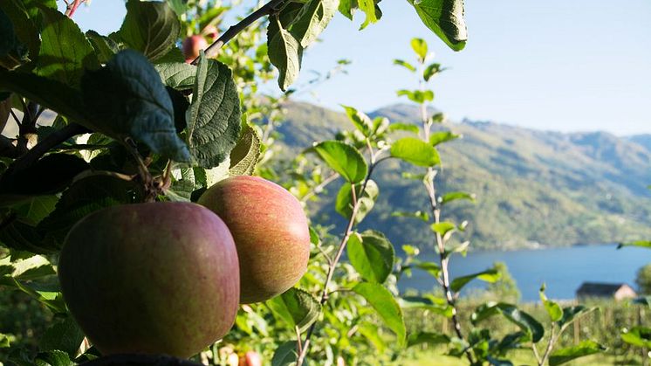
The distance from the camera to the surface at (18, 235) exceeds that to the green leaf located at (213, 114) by 0.08m.
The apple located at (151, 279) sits 0.40m from the camera.
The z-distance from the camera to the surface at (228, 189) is 0.50m.
